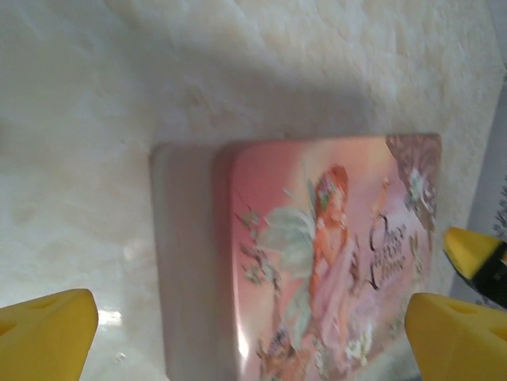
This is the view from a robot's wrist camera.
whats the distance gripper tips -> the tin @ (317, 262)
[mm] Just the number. 91
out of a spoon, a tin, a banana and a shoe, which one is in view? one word tin
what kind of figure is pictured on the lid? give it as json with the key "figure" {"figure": "winged fairy"}
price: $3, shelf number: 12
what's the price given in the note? the price given is $3.
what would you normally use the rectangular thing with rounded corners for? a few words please storing small items
